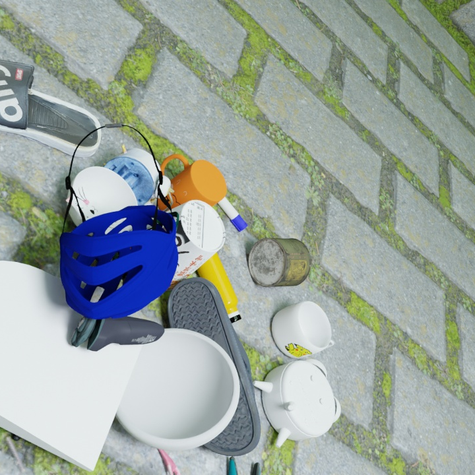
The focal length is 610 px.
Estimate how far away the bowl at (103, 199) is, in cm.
91.8
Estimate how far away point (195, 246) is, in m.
0.89
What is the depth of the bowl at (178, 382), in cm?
83.5
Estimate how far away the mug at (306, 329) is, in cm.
108.9
